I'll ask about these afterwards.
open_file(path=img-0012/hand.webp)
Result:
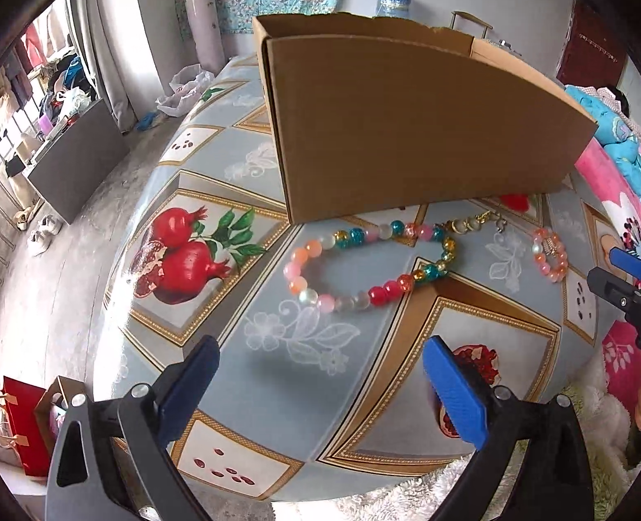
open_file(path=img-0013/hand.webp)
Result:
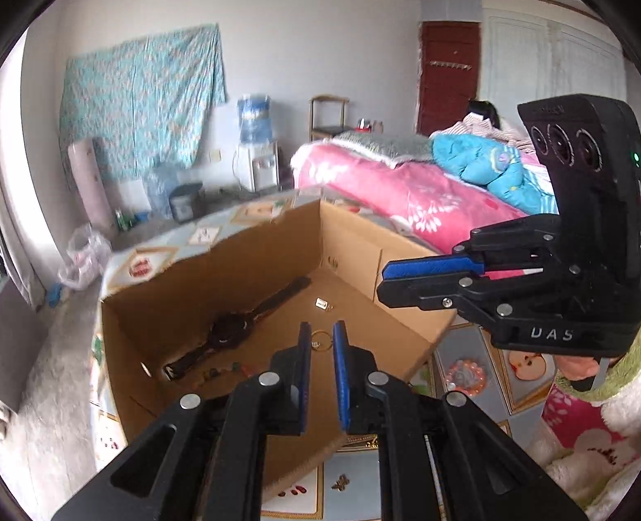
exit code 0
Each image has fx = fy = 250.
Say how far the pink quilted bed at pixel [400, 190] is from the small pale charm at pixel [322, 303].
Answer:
approximately 38.3 cm
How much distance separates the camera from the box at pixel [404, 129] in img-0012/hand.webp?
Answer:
approximately 11.7 cm
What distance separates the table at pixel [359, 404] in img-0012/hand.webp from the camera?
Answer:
approximately 10.8 cm
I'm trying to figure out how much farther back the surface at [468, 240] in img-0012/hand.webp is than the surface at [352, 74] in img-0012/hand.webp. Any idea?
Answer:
approximately 7.0 cm
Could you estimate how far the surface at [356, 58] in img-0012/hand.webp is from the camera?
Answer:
approximately 7.8 cm
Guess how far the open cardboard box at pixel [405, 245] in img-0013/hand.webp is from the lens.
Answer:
approximately 24.9 cm
